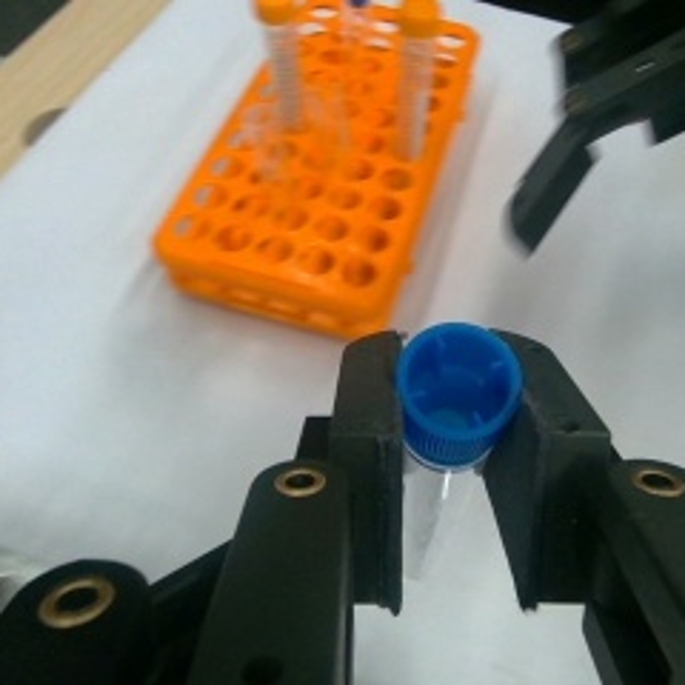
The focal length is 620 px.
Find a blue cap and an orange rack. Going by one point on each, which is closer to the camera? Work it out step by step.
Blue cap: at (458, 366), depth: about 9.6 cm
Orange rack: at (289, 226), depth: about 32.9 cm
Compare the depths: 9.6 < 32.9
Answer: blue cap
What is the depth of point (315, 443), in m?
0.087
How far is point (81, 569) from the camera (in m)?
0.060
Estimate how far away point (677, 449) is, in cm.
32.2
